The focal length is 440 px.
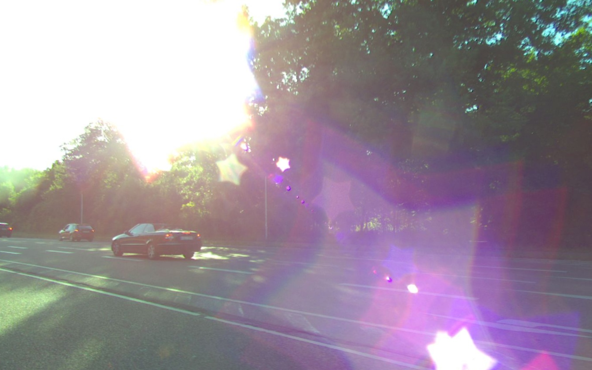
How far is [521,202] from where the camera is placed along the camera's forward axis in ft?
67.8

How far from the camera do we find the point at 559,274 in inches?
449

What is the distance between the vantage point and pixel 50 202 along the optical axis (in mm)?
62476

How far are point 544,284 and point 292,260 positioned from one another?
881cm

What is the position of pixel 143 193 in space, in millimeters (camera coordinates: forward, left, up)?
(47143, 16059, -916)

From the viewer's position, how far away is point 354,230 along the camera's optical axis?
124ft

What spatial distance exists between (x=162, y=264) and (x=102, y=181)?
45233 millimetres

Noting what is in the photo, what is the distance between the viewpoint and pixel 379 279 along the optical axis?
10.5 meters

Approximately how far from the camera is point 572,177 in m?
19.5

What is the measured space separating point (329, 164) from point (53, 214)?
142 ft

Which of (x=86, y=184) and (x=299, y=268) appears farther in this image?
(x=86, y=184)

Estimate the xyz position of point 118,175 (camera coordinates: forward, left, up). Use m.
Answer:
(56.83, 22.49, 1.05)

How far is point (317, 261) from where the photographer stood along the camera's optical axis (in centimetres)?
1606

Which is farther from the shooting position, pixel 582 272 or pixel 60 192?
pixel 60 192

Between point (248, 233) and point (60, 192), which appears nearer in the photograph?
point (248, 233)

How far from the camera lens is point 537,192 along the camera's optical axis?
17558 millimetres

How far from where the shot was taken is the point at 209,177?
34950 millimetres

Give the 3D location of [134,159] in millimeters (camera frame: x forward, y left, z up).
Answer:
(59147, 21316, 3261)

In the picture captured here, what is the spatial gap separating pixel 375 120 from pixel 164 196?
34.9m

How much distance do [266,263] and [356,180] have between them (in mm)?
19235

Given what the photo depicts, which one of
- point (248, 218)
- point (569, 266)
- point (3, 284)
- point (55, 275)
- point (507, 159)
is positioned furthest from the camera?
point (248, 218)

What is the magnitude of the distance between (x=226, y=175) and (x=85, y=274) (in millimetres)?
23224

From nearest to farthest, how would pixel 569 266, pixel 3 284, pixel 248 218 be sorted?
pixel 3 284 < pixel 569 266 < pixel 248 218
